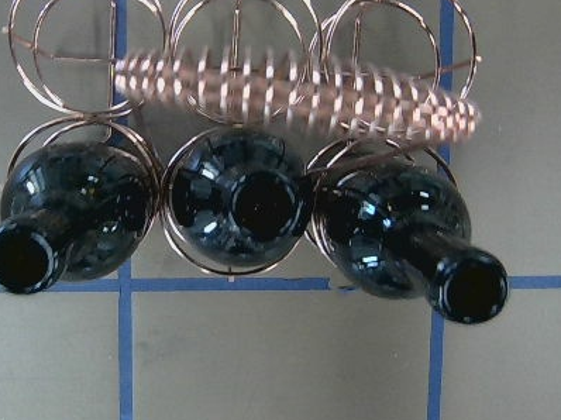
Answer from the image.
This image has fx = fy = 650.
Of the two, point (x=409, y=298) and point (x=478, y=385), which one is farther back?
=> point (x=478, y=385)
Of point (x=543, y=413) and point (x=89, y=65), which one is farther from the camera?
=> point (x=543, y=413)
Where along the depth axis is point (x=415, y=76), counting from the camera?
=> approx. 48.8 cm
Looking at this photo, what's the depth of point (x=412, y=2)?
=> approx. 48.2 cm
Under 100 cm from the camera, point (x=351, y=316)? Return a boolean.
=> true
